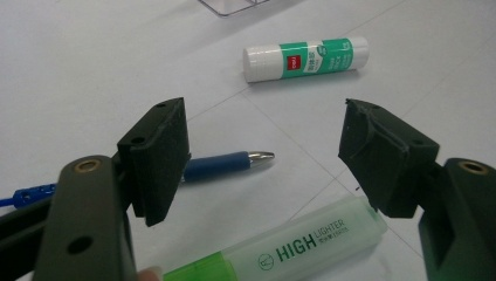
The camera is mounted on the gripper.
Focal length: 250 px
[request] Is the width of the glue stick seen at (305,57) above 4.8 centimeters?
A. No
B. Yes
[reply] A
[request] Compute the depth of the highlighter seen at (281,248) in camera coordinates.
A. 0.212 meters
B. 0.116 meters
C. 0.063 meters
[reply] B
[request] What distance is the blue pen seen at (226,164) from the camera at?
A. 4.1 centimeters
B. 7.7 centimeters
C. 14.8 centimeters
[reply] C
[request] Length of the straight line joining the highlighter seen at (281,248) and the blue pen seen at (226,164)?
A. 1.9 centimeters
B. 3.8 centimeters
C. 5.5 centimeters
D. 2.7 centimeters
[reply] C
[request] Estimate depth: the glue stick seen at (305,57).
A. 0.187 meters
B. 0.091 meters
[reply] A
